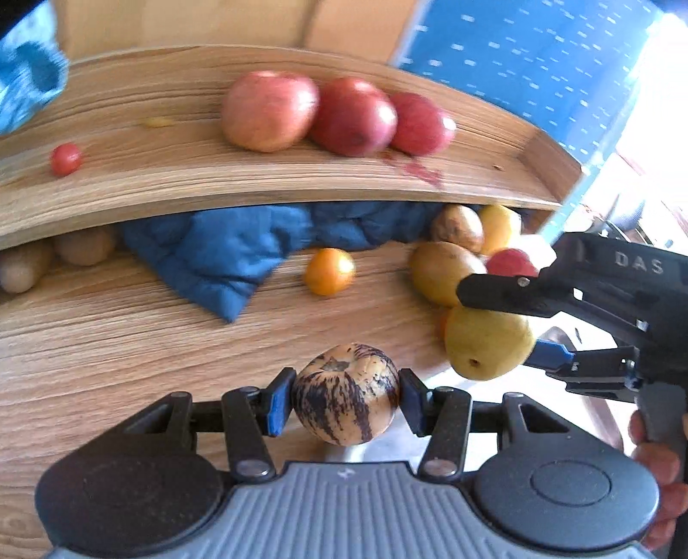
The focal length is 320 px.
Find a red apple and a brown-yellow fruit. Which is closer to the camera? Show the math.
Red apple: pixel (268, 109), depth ≈ 17.2 cm
Brown-yellow fruit: pixel (438, 266), depth ≈ 23.4 cm
Compare the depths: 17.2 < 23.4
Closer to the camera: red apple
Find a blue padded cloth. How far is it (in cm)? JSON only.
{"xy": [213, 257], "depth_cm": 18.7}
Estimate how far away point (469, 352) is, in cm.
16.8
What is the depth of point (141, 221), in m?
0.167
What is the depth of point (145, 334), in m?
0.172
